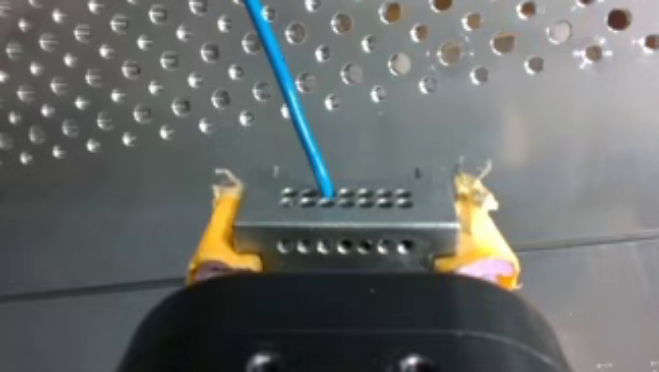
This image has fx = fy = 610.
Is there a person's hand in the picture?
No, there isn't.
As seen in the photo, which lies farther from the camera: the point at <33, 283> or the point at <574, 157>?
the point at <33, 283>
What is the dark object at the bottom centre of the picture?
It is the black body of the gripper.
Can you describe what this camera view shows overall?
A black gripper with yellow, frayed material on its two fingers is next to a small metal piece with rows of holes. A thin blue rod or cable meets the top of that piece. Behind them is a grey metal surface, with many round holes across its upper part.
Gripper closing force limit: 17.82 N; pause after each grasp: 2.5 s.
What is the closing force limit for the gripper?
17.82 N
